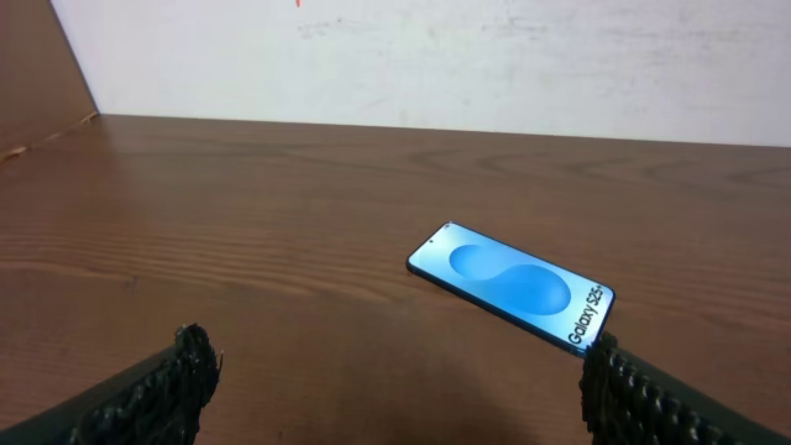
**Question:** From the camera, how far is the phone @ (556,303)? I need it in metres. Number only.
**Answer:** 0.309

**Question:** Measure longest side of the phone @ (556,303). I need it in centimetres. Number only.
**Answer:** 15.8

